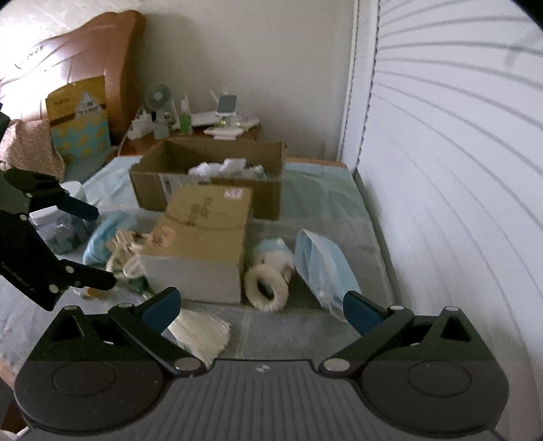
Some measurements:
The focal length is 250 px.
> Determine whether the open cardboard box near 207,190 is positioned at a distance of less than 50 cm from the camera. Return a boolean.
true
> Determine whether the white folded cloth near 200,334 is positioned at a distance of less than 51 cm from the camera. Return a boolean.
true
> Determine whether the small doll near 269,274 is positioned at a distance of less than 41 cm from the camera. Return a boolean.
true
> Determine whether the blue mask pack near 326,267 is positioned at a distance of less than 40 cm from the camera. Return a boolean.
true
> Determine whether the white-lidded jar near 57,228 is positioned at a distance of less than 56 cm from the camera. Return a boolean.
true
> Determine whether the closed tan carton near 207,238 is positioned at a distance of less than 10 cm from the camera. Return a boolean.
false
